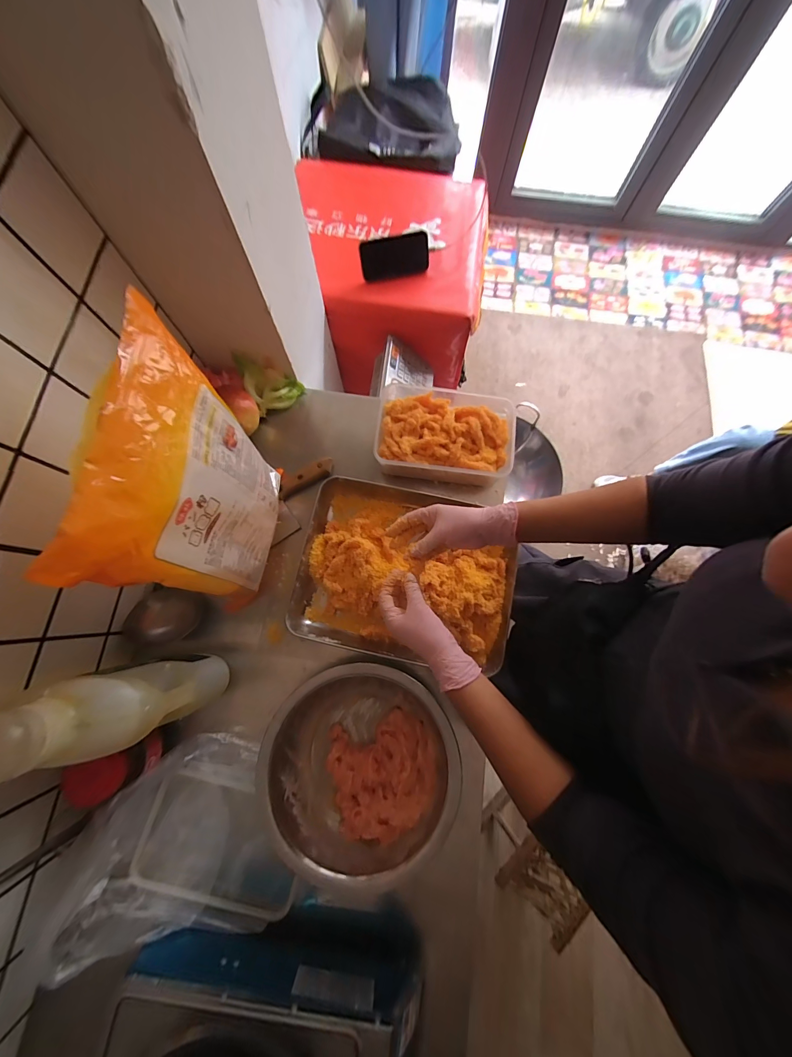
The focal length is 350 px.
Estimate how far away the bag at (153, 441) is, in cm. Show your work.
Endpoints: (137, 290), (33, 582)
True size ~ 38.6 cm
Apparent size = sqrt((137 - 33)**2 + (582 - 290)**2) = 310 px
Distance = focal length * true size / apparent size = 350 * 38.6 / 310 = 43.6 cm
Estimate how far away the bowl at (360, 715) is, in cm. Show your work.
Endpoints: (359, 663), (360, 894)
True size ~ 35.1 cm
Apparent size = sqrt((360 - 359)**2 + (894 - 663)**2) = 231 px
Distance = focal length * true size / apparent size = 350 * 35.1 / 231 = 53.2 cm
